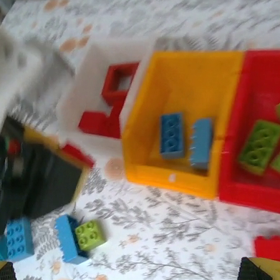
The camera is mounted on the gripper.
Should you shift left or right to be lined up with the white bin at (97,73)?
Left.
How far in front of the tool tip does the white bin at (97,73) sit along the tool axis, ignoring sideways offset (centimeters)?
Approx. 41.9 cm.
